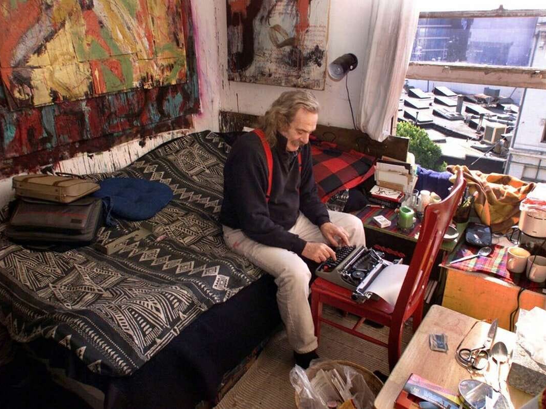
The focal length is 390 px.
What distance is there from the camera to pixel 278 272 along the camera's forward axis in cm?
185

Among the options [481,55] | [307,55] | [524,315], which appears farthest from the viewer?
[307,55]

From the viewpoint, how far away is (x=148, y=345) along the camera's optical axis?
56.9 inches

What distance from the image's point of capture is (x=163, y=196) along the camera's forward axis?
2508 millimetres

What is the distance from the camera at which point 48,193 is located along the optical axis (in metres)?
2.01

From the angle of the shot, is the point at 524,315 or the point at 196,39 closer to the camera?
the point at 524,315

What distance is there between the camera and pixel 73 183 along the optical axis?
2.06m

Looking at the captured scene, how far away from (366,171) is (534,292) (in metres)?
1.21

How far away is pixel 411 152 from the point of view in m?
2.79

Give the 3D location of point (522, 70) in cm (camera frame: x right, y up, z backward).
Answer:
(141, 76, -219)

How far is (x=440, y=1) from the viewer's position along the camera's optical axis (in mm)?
2363

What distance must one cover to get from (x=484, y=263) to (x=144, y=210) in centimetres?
189

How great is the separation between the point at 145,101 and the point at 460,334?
8.03 feet

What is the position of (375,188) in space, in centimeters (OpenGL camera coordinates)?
(68, 11, -259)

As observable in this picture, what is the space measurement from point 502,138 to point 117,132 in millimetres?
2570

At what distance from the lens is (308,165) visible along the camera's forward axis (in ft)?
7.30

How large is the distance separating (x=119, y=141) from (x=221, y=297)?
1578 millimetres

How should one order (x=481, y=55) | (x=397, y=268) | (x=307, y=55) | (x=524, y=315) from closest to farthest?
1. (x=524, y=315)
2. (x=397, y=268)
3. (x=481, y=55)
4. (x=307, y=55)

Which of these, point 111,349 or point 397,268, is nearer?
point 111,349

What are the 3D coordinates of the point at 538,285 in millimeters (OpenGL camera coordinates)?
(1248, -381, -1815)

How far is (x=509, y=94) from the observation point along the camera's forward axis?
7.78 ft

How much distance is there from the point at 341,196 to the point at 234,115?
1419 mm

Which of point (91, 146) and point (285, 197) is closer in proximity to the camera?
point (285, 197)
